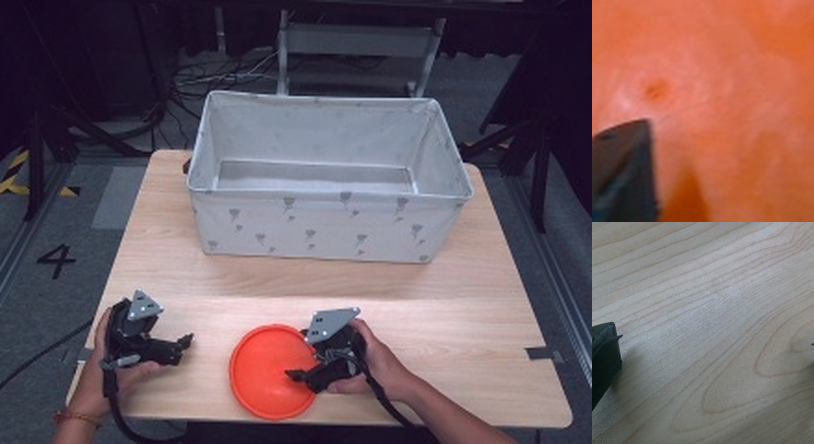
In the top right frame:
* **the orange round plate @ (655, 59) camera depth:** 10.5 centimetres
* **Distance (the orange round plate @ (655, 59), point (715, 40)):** 1.3 centimetres
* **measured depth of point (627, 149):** 8.0 centimetres
